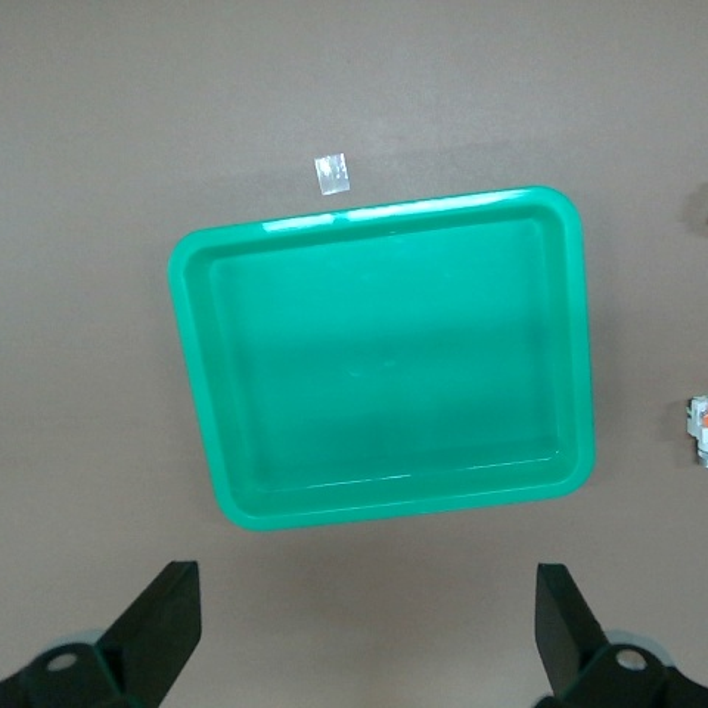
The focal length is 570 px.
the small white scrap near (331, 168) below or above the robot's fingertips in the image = above
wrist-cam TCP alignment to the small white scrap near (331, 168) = 5.2 centimetres to the left, 19.3 centimetres up
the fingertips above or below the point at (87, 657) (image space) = above
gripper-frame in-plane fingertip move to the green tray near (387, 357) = 0.7 centimetres to the left, 3.4 centimetres up
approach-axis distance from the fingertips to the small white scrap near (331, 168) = 32.5 centimetres
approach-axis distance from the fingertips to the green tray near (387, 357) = 34.8 centimetres
